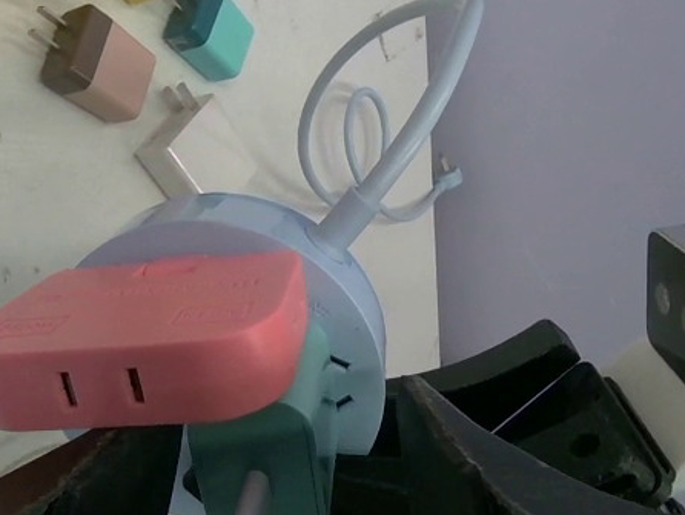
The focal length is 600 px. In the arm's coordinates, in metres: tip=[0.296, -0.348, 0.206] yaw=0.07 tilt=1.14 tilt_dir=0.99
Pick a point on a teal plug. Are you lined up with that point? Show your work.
Teal plug: pixel (300, 475)
Where the gripper would land, going straight down: (291, 386)
Error right in the image ≈ -0.015 m
Error up in the image ≈ -0.015 m
Image right, in the arm's axes = (cos(yaw), sin(yaw)) = (cos(0.07), sin(0.07)) = (0.998, 0.070)
Image up, in the arm's axes = (-sin(yaw), cos(yaw)) = (-0.070, 0.998)
Move = error right × image right + error up × image up = -0.015 × (0.998, 0.070) + (-0.015) × (-0.070, 0.998) = (-0.014, -0.016) m
Target = tip + move = (0.296, -0.348) + (-0.014, -0.016) = (0.282, -0.364) m
Distance to move = √((-0.014)² + (-0.016)²) = 0.021 m
Lined up (within 0.02 m)? 0.021 ≥ 0.02, so no
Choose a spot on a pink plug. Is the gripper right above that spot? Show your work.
Pink plug: pixel (138, 337)
Where the gripper would land, going straight down: (291, 386)
Error right in the image ≈ -0.049 m
Error up in the image ≈ 0.017 m
Image right, in the arm's axes = (cos(yaw), sin(yaw)) = (cos(0.07), sin(0.07)) = (0.998, 0.070)
Image up, in the arm's axes = (-sin(yaw), cos(yaw)) = (-0.070, 0.998)
Move = error right × image right + error up × image up = -0.049 × (0.998, 0.070) + 0.017 × (-0.070, 0.998) = (-0.050, 0.014) m
Target = tip + move = (0.296, -0.348) + (-0.050, 0.014) = (0.246, -0.334) m
Distance to move = √((-0.050)² + 0.014²) = 0.052 m
Lined up (within 0.02 m)? 0.052 ≥ 0.02, so no
